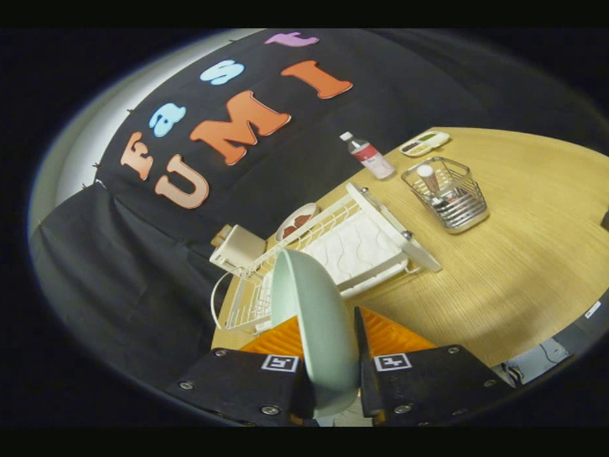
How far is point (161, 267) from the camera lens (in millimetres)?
902

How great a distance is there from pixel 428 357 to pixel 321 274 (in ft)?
0.271

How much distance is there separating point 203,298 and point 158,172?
2.464 feet

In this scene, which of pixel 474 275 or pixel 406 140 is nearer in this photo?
pixel 474 275

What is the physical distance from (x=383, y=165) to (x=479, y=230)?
0.347 m

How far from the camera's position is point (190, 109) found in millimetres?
638

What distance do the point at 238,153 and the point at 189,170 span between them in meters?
0.247

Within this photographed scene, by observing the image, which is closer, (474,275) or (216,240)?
(474,275)

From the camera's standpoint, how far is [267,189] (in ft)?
2.714

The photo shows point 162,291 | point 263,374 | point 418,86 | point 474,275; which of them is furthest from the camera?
point 162,291

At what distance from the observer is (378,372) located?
59 mm

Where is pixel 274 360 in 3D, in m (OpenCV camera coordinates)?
(-0.015, 0.064, 0.073)

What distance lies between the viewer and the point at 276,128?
691 mm

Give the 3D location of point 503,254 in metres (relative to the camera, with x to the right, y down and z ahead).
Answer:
(0.228, 0.033, 0.164)

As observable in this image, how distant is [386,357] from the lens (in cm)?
6.8

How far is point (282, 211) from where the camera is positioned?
88.0 cm

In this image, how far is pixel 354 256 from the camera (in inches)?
14.54
